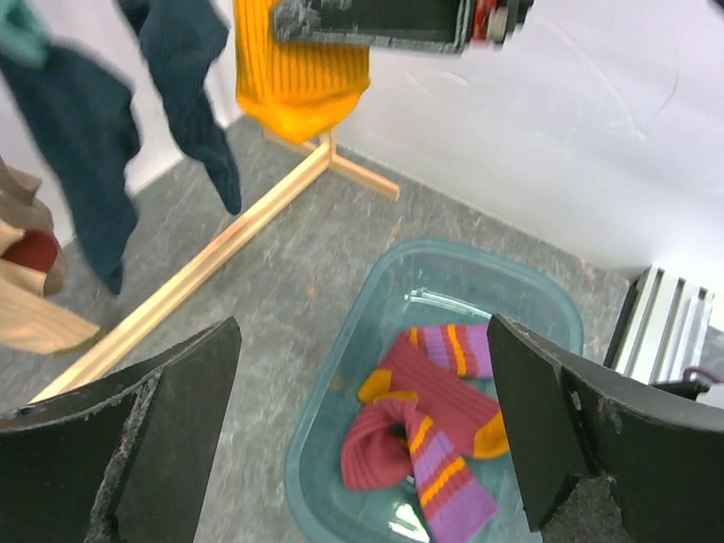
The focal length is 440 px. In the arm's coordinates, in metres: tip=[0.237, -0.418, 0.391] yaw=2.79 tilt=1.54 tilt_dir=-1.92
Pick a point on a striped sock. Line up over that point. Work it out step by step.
Striped sock: at (456, 347)
Spot straight below the gripper: (354, 518)
Error right in the picture ≈ 0.120 m
Error up in the picture ≈ 0.182 m
Picture right, in the arm's axes = (cos(yaw), sin(yaw)) = (cos(2.79), sin(2.79)) = (-0.939, 0.344)
Picture up, in the arm's axes = (-sin(yaw), cos(yaw)) = (-0.344, -0.939)
Move = error right * picture right + error up * picture up = 0.120 * (-0.939, 0.344) + 0.182 * (-0.344, -0.939) = (-0.175, -0.130) m
Target = tip + move = (0.237, -0.418) + (-0.175, -0.130) = (0.062, -0.548) m
Distance to move = sqrt((-0.175)^2 + (-0.130)^2) = 0.218 m
Lined up before moving (within 0.02 m)? 0.218 >= 0.02, so no
